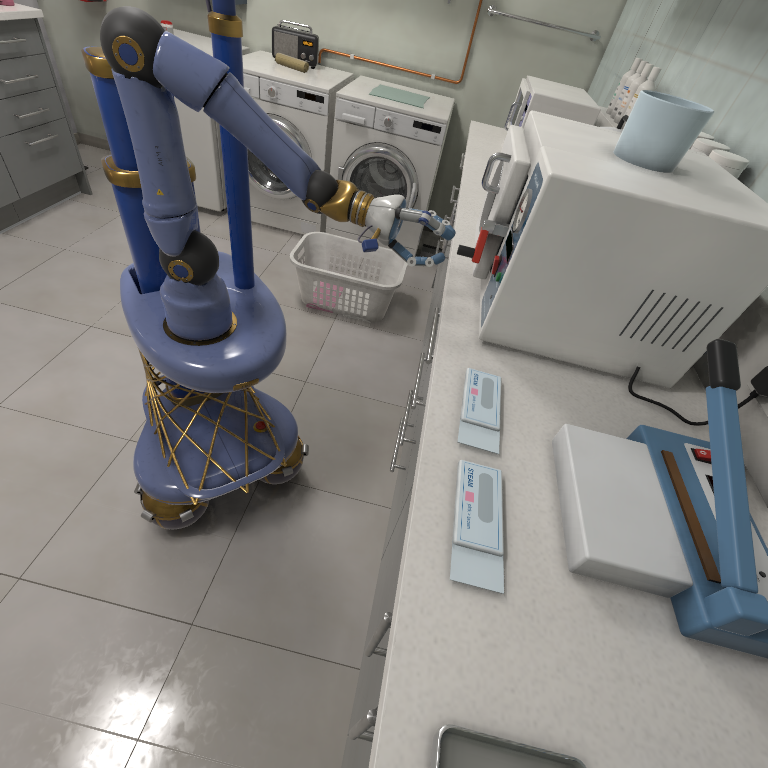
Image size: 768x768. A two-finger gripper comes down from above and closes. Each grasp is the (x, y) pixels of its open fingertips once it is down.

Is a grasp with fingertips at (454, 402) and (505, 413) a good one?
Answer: Yes

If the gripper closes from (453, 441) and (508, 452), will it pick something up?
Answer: No

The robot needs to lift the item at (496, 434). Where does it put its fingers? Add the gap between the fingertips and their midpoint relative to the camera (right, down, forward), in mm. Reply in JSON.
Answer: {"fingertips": [[454, 403], [504, 416]], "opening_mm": 80, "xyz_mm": [148, 40, 646]}

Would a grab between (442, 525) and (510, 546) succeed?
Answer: Yes

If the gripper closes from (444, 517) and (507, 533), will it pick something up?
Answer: Yes

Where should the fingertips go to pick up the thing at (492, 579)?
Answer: [[444, 513], [508, 530]]

